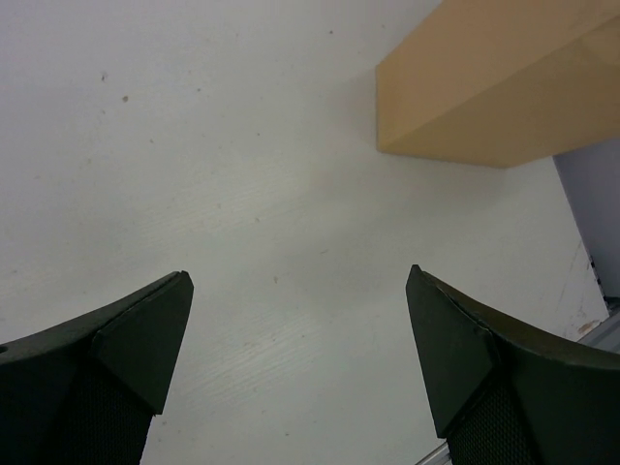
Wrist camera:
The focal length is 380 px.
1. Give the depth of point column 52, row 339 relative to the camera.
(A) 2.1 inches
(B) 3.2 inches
B
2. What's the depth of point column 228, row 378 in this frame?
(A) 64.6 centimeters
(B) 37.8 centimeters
B
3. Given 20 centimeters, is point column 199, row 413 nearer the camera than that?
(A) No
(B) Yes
A
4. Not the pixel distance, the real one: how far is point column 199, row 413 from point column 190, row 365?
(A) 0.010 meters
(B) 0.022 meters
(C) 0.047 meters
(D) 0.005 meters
C
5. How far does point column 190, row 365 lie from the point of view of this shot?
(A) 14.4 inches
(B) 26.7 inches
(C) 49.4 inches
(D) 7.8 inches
A
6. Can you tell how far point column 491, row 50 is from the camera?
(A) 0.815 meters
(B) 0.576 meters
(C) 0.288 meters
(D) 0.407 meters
C
